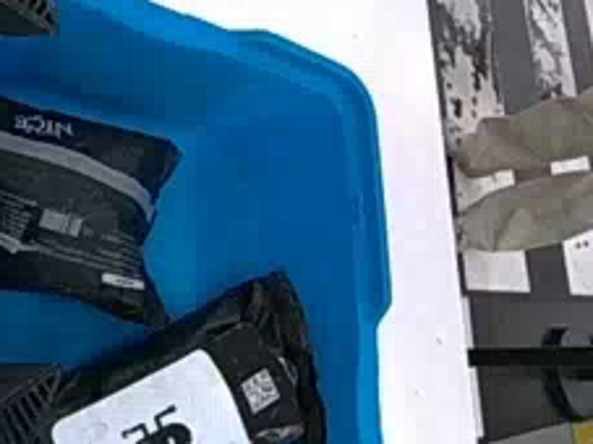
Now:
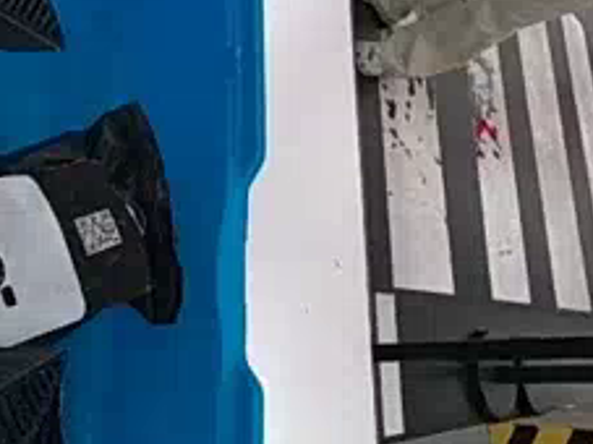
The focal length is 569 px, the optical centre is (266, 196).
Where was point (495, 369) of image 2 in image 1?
[576, 369]
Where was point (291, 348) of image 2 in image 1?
[404, 432]
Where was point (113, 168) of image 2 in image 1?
[262, 323]
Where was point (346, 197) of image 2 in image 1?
[443, 274]
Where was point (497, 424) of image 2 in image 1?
[581, 423]
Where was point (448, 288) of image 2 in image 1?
[523, 286]
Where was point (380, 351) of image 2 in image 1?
hidden
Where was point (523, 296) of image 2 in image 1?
out of view
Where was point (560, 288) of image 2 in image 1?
out of view
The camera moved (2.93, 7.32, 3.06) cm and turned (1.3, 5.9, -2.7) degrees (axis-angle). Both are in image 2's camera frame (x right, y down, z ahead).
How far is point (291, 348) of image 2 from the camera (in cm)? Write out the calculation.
Same point in image 1: (404, 432)
Lens distortion: small
Corrected for the turn = (404, 432) rotated by (-1.3, -5.9, 2.7) degrees = (333, 448)
Shift in y = 448 − 348 = 100 px
Pixels from centre = 448 − 196 = 252 px
Depth = (focal length × move down − pixels from centre × move ahead) ÷ shift = (569 × 7.32 − 252 × 3.06) ÷ 100 = (4165.08 − 771.12) ÷ 100 = 3393.96 ÷ 100 = 33.9 cm
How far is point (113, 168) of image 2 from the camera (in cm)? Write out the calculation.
Same point in image 1: (262, 323)
Lens distortion: small
Corrected for the turn = (262, 323) rotated by (-1.3, -5.9, 2.7) degrees = (197, 336)
Shift in y = 336 − 168 = 168 px
Pixels from centre = 336 − 196 = 140 px
Depth = (focal length × move down − pixels from centre × move ahead) ÷ shift = (569 × 7.32 − 140 × 3.06) ÷ 168 = (4165.08 − 428.4) ÷ 168 = 3736.68 ÷ 168 = 22.2 cm
